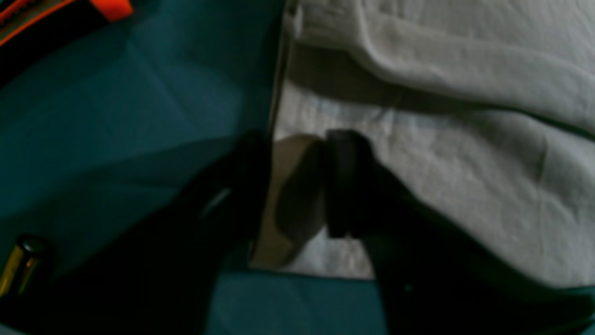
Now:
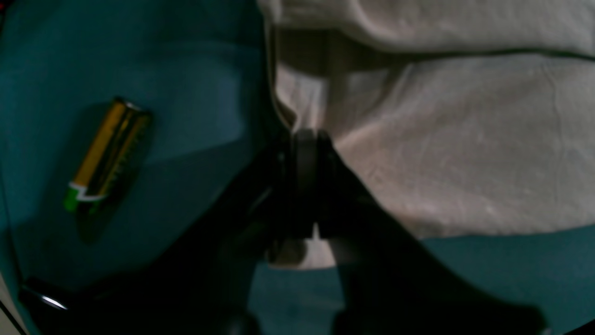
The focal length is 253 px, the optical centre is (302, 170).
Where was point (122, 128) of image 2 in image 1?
moved
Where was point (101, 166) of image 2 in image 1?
moved
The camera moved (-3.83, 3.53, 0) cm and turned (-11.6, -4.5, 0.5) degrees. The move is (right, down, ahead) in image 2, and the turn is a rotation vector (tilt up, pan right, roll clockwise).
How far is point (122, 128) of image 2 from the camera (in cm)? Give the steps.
Match in image 1: it moved, so can't triangulate
Depth by eye: about 9.7 cm
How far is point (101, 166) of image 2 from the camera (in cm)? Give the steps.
Match in image 1: it moved, so can't triangulate
Depth by eye: about 9.7 cm
